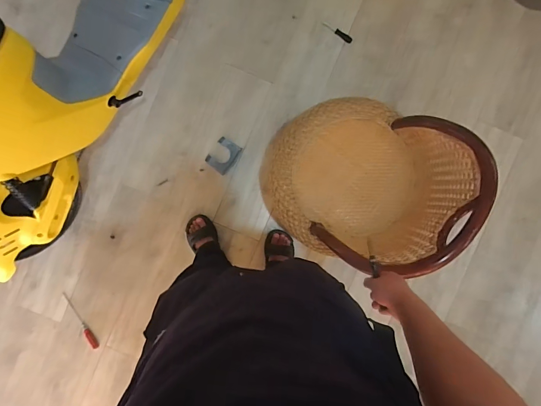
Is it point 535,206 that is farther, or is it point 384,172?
point 535,206

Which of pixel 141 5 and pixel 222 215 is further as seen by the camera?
pixel 222 215

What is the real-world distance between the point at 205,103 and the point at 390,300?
1023mm

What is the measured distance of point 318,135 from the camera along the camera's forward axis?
1.027m

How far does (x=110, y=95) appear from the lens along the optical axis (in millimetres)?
1040

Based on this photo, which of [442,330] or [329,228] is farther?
[329,228]

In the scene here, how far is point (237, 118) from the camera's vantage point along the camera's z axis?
4.317 feet

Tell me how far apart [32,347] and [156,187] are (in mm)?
782

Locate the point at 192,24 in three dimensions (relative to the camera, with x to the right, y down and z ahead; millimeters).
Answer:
(-305, -690, 1309)

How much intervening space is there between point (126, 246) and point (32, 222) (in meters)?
0.345

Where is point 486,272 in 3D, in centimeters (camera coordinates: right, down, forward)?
(89.0, 28.6, 144.8)

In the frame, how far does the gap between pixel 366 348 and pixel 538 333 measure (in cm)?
148.6

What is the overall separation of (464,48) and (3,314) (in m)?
2.066

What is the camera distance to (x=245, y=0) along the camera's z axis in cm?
130.2

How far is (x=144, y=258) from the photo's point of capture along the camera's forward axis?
1318 millimetres

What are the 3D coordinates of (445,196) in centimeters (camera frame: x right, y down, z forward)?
(44.6, -1.6, 89.0)

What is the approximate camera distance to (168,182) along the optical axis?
4.393 feet

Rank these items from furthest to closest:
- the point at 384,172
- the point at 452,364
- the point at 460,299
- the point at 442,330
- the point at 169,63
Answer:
the point at 460,299 → the point at 169,63 → the point at 384,172 → the point at 442,330 → the point at 452,364

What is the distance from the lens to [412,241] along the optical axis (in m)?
0.886

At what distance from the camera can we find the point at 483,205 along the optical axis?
0.774 meters

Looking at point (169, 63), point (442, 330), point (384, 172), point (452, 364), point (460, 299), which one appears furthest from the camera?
point (460, 299)

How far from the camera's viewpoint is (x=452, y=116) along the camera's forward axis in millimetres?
1355

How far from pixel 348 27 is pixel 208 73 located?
0.572 m
